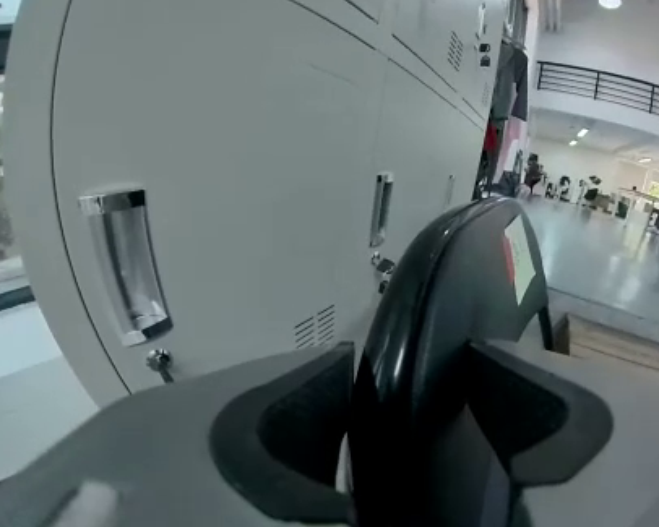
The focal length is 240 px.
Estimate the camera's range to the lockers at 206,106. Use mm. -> 137 mm
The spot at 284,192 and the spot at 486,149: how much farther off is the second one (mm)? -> 778 mm
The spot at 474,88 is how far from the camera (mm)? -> 406 mm
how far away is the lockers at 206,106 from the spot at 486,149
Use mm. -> 1305 mm
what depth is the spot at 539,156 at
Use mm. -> 4476 mm
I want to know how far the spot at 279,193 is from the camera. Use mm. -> 204 mm
